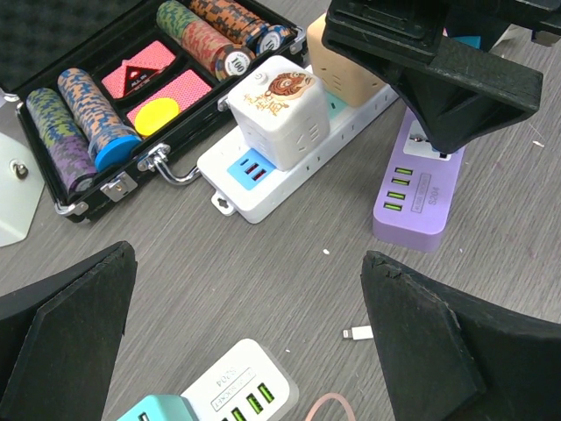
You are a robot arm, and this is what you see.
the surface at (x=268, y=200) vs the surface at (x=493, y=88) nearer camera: The surface at (x=493, y=88).
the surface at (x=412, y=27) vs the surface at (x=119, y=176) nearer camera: The surface at (x=412, y=27).
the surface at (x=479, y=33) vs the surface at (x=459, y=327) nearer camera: The surface at (x=459, y=327).
